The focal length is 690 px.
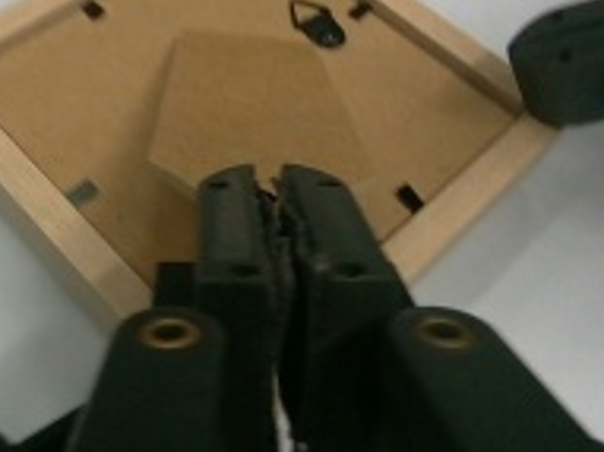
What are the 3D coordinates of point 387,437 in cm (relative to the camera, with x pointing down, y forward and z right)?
(2.4, 7.9, 0.9)

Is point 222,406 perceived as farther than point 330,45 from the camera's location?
No

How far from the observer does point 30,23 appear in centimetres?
16.6

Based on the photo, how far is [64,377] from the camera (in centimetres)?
15.4

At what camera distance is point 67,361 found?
6.15 inches

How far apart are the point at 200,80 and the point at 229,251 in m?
0.09

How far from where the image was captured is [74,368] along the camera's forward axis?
6.13 inches

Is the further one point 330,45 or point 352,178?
point 330,45

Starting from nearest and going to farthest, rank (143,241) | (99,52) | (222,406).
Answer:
(222,406) < (143,241) < (99,52)

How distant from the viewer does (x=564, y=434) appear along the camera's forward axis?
6.2cm

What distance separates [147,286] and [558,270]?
0.372 ft

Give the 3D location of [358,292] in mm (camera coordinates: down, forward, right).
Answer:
(8, 81, 6)

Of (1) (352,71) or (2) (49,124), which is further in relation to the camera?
(1) (352,71)

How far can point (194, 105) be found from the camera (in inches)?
6.24

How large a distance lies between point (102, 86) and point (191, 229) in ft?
0.16

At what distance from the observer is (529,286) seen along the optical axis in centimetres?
19.0

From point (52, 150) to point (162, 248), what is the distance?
0.123ft

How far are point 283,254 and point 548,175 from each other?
13.4 cm

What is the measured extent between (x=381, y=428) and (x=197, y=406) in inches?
1.08

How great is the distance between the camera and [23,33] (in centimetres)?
16.6

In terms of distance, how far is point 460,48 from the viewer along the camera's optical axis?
0.605ft

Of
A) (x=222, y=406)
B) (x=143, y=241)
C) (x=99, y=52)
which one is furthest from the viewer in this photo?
(x=99, y=52)

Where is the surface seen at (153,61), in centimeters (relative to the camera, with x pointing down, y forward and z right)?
(-4.2, 17.0, -3.8)
